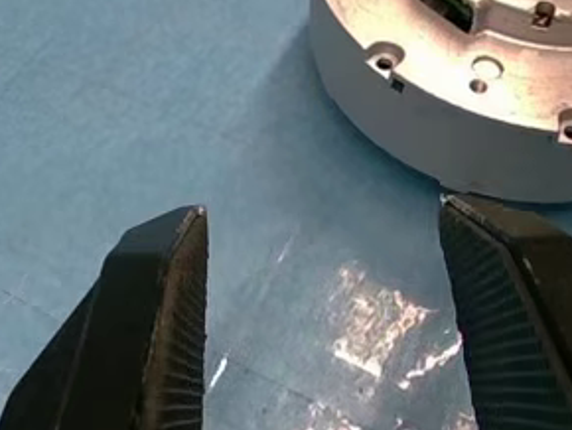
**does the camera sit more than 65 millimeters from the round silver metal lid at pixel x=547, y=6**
yes

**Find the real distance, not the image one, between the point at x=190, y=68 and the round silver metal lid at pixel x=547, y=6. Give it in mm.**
80

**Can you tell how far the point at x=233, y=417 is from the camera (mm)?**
140

